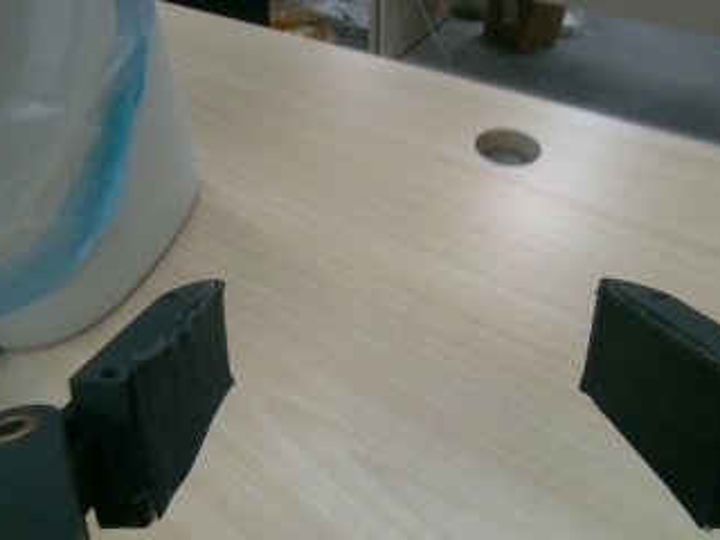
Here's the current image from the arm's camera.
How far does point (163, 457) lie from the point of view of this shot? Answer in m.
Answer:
0.068 meters
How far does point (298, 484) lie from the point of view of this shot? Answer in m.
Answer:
0.211 meters
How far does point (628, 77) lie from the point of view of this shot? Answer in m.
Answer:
1.691 meters
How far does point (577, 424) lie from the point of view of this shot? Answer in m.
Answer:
0.227 meters
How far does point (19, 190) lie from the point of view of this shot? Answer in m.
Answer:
0.192 meters
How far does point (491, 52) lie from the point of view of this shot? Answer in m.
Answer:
1.826 meters
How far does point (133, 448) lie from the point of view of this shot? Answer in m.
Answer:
0.063 meters
